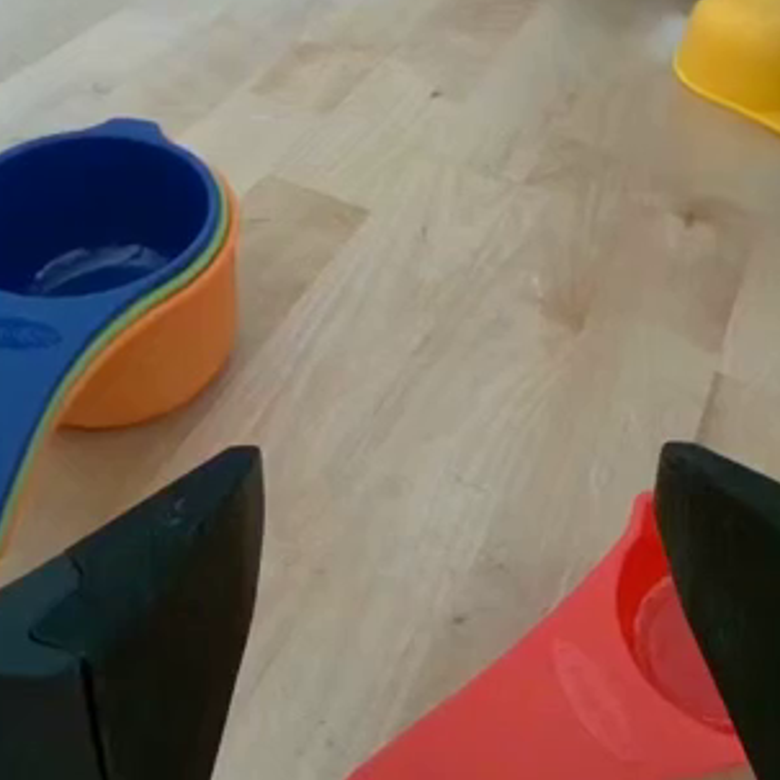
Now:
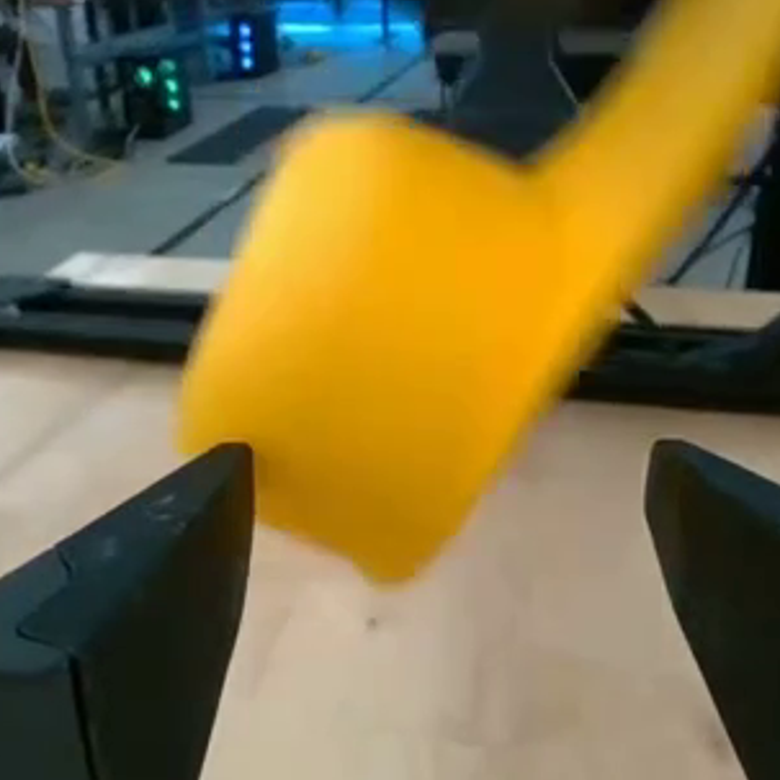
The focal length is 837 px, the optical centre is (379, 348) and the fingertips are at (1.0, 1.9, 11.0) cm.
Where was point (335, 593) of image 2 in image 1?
[408, 65]
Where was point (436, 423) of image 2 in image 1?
out of view
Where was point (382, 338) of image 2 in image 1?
out of view
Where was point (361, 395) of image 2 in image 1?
out of view
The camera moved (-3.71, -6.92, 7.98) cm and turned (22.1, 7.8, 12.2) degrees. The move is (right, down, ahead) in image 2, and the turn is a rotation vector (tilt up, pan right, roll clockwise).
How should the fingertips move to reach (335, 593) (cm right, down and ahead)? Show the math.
In image 1: (408, 65)
Lens distortion: small
Without the rotation = (408, 65) rotated by (-22.1, -7.8, -12.2) degrees = (270, 408)
Parallax in y = 408 - 593 = -185 px
Pixels from centre = 408 - 348 = 60 px
Depth = (focal length * move down - pixels from centre * move ahead) / parallax = (837 * (-6.92) - 60 * 7.98) / (-185) = (-5792.04 - 478.8) / (-185) = -6270.84 / (-185) = 33.9 cm
Right of the camera = (x - centre x) * depth / focal length = (335 - 379) * 33.9 / 837 = -1.8 cm
Down from the camera = (y - centre y) * depth / focal length = (593 - 348) * 33.9 / 837 = 9.9 cm
From the fingertips = (right, down, depth) - fingertips = (-1.8, 9.9, 33.9) - (1.0, 1.9, 11.0) = (-2.8, 8.0, 22.9) cm
Between the fingers? no
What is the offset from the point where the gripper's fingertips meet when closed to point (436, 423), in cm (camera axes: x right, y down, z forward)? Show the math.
In image 1: out of view, so can't triangulate
Estimated depth: about 11.7 cm
Right of the camera = (x - centre x) * depth / focal length = (436 - 379) * 11.7 / 837 = 0.8 cm
Down from the camera = (y - centre y) * depth / focal length = (423 - 348) * 11.7 / 837 = 1.0 cm
From the fingertips = (right, down, depth) - fingertips = (0.8, 1.0, 11.7) - (1.0, 1.9, 11.0) = (-0.2, -0.9, 0.7) cm
Between the fingers? maybe
